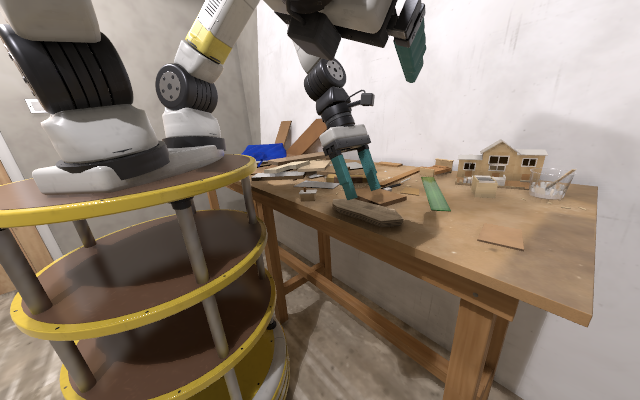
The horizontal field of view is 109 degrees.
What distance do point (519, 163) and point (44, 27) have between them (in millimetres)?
1026

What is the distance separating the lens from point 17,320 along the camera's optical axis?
1.414ft

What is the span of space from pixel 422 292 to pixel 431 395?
1.210 feet

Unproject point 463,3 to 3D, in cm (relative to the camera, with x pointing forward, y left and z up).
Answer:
(78.5, -49.6, 67.9)

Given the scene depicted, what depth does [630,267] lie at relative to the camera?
0.598 metres

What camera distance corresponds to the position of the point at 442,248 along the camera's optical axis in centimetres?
37.7

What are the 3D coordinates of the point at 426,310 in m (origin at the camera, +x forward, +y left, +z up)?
(1.051, -0.492, -0.511)

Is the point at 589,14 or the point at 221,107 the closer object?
the point at 589,14

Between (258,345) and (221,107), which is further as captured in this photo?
(221,107)

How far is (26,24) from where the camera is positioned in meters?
0.292

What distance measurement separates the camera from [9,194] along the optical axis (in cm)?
43.0

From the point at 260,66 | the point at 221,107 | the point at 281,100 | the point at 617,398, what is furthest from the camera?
the point at 221,107

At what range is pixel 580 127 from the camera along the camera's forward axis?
24.74 inches

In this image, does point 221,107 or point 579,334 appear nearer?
point 579,334

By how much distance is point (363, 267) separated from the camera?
1307 mm

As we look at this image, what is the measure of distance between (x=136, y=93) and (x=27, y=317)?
192.1cm

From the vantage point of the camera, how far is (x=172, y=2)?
180.6 centimetres

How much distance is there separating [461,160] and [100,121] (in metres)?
0.903

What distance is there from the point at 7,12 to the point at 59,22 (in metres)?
0.043

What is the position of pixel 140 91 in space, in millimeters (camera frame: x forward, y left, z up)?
(1792, 1416, 856)

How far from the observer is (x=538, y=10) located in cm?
65.6

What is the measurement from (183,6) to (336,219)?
2.398 meters

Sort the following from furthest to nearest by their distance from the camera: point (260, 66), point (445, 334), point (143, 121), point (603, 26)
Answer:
1. point (260, 66)
2. point (445, 334)
3. point (603, 26)
4. point (143, 121)
